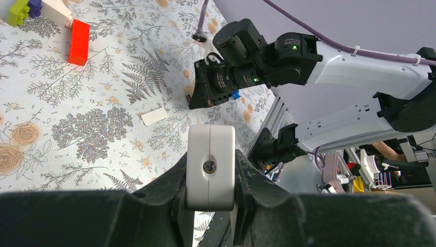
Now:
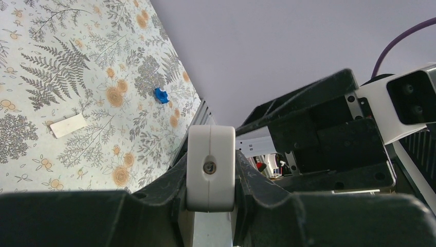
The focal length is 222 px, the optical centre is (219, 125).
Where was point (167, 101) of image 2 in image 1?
[239, 96]
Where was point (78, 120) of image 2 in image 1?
[161, 112]
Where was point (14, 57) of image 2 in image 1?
[117, 66]
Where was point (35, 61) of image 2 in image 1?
[130, 68]
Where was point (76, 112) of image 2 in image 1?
[160, 106]
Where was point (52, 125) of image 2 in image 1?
[142, 116]
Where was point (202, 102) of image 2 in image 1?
[277, 98]
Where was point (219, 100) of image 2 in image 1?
[295, 94]
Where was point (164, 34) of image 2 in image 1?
hidden
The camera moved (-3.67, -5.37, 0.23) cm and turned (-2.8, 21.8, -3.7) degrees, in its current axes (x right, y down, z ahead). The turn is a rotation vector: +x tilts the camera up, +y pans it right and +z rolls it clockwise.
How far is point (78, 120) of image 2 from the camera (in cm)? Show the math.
In image 1: (161, 112)
Lens distortion: small
With the camera's turn undone = (161, 112) rotated by (2.8, -21.8, 3.7) degrees = (56, 90)
Shift in y = 90 - 120 = -30 px
Pixels from centre = 90 - 125 = -35 px
Depth = (focal length * move down - pixels from centre * move ahead) / shift = (222 * (-5.37) - (-35) * 0.23) / (-30) = (-1192.14 - (-8.05)) / (-30) = -1184.09 / (-30) = 39.5 cm
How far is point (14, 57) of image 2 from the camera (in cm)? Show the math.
In image 1: (117, 66)
Lens distortion: small
With the camera's turn undone = (117, 66) rotated by (2.8, -21.8, 3.7) degrees = (-12, 21)
Shift in y = 21 - 57 = -36 px
Pixels from centre = 21 - 125 = -104 px
Depth = (focal length * move down - pixels from centre * move ahead) / shift = (222 * (-5.37) - (-104) * 0.23) / (-36) = (-1192.14 - (-23.92)) / (-36) = -1168.22 / (-36) = 32.5 cm
